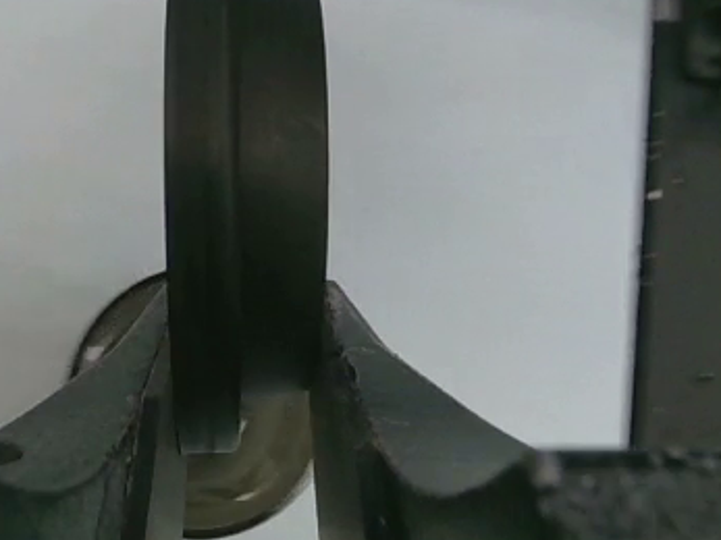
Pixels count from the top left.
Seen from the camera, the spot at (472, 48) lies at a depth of 16.4 inches.
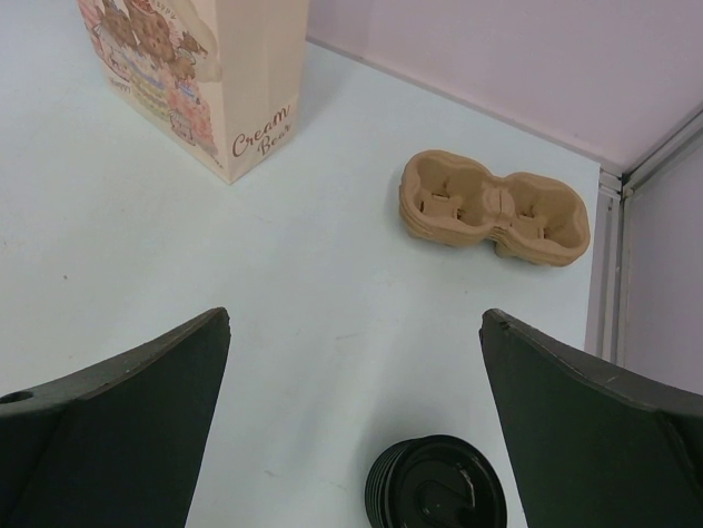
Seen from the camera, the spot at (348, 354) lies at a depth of 16.8 inches.
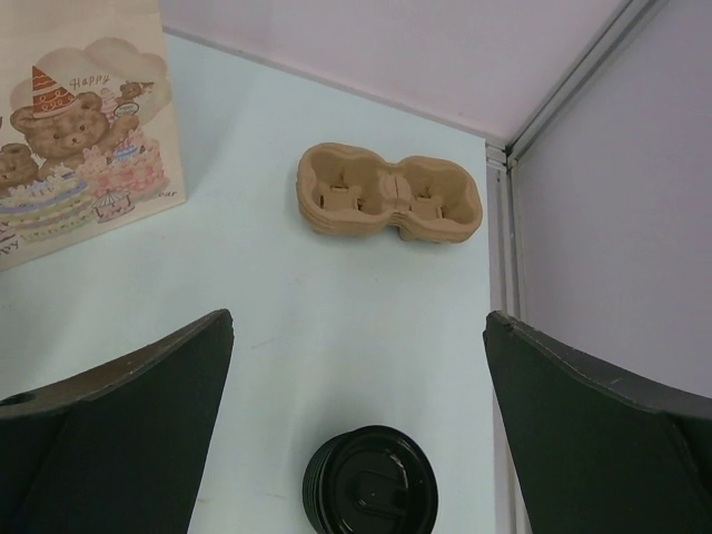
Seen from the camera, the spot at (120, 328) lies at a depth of 15.5 inches.
